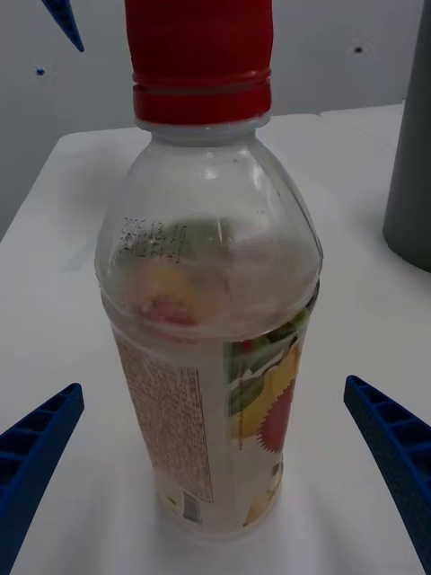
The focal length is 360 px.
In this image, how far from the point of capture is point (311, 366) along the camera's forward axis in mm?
257

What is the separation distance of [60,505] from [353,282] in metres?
0.288

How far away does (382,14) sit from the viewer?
127.6 centimetres

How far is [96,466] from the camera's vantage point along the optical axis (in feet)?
0.658

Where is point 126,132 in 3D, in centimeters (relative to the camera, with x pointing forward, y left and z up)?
(77.8, 19.0, 34.9)

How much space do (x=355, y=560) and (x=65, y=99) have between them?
1.445 meters

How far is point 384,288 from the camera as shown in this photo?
32.5 cm

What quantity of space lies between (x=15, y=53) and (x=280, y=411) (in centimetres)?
149.3

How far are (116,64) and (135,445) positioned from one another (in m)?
1.302

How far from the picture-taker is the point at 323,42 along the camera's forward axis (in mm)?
1314

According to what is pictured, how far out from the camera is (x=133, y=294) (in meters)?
0.089

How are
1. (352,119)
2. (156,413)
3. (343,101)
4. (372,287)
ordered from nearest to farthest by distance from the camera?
(156,413)
(372,287)
(352,119)
(343,101)

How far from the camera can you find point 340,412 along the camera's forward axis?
0.227 meters

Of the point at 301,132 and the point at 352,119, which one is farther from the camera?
the point at 352,119

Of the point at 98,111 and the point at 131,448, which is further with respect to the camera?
the point at 98,111

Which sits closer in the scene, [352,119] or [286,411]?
[286,411]

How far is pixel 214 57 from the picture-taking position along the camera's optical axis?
6.9cm

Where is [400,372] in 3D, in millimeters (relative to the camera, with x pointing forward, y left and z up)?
(250, -135, -59)

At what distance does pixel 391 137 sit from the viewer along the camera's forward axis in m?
0.678

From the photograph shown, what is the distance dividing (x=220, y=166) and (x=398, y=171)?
0.327 m

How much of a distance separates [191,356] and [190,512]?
0.105m

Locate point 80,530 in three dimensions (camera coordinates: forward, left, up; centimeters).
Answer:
(17.5, 6.6, -12.1)

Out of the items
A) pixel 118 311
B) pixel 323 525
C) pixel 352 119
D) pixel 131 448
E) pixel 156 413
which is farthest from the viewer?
pixel 352 119
